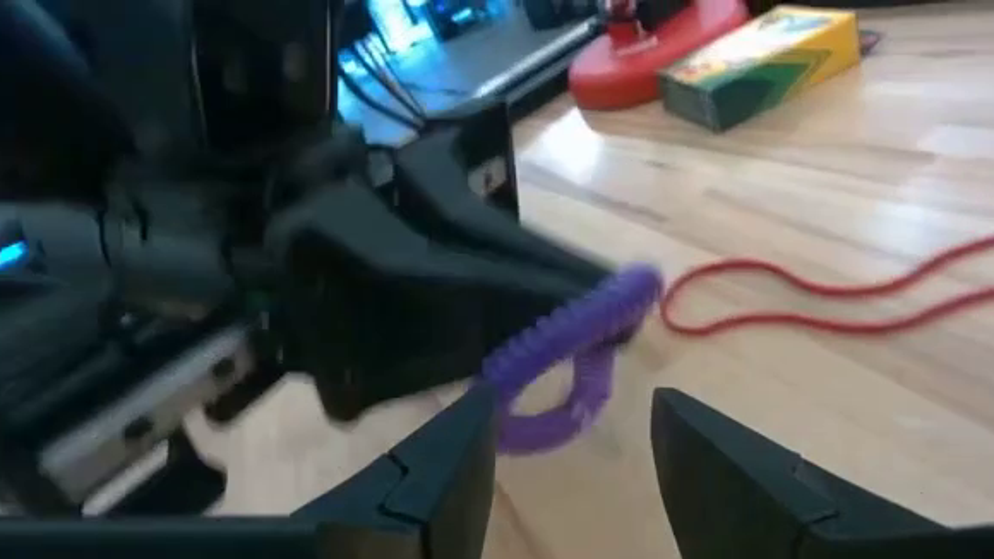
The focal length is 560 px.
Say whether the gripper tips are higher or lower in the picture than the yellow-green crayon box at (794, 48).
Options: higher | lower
lower
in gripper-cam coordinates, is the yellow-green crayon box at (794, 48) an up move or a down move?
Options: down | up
up
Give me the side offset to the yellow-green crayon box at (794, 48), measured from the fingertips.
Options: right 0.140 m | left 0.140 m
right 0.140 m
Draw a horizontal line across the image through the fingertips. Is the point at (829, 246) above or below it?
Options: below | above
above
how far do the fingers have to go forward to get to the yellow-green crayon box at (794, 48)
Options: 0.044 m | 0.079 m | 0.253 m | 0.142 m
0.253 m
